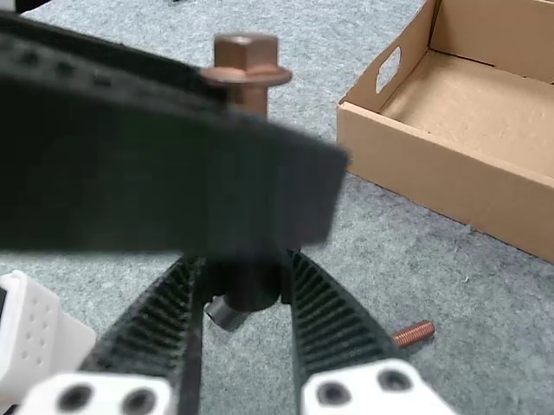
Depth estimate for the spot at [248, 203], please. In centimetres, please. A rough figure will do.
Roughly 9 cm from the viewpoint.
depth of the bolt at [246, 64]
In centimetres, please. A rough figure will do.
Roughly 9 cm from the viewpoint.
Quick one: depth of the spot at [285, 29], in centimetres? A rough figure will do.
It's 46 cm away.
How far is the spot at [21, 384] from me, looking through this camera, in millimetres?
The camera is 163 mm from the spot at [21, 384].
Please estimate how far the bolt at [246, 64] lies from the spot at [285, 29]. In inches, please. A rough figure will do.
Just about 16 in.
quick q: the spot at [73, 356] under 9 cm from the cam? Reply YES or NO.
NO
